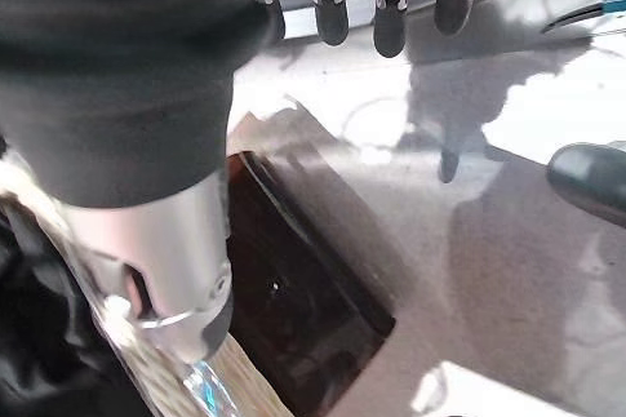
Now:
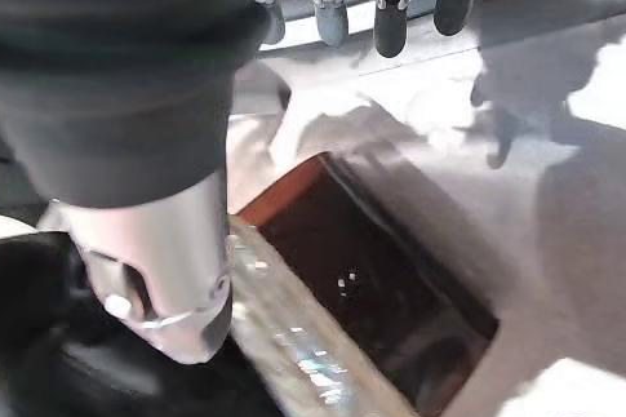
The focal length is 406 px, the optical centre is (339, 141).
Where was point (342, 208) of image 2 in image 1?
[259, 208]
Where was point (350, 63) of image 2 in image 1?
[279, 66]
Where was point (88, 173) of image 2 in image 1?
on the gripper
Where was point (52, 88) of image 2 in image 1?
on the gripper
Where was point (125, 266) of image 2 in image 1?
on the gripper
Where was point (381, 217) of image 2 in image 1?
[296, 219]
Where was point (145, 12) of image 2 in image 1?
on the gripper
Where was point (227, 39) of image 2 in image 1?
on the gripper
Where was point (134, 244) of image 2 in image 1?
on the gripper
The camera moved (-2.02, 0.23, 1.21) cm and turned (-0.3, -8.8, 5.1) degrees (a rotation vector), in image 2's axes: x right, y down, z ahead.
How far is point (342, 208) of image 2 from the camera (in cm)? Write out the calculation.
Match in image 1: (259, 208)
Lens distortion: small
Corrected for the turn = (259, 208) rotated by (0.3, 8.8, -5.1) degrees = (328, 209)
Parallax in x = 328 − 342 = -14 px
Pixels from centre = 328 − 339 = -11 px
Depth = (focal length × move right − pixels from centre × move ahead) ÷ parallax = (406 × (-2.02) − (-11) × 1.21) ÷ (-14) = (-820.12 − (-13.31)) ÷ (-14) = -806.81 ÷ (-14) = 57.6 cm
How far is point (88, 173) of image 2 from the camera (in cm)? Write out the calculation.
Match in image 1: it moves with the camera, so can't triangulate
Depth ≈ 6.4 cm
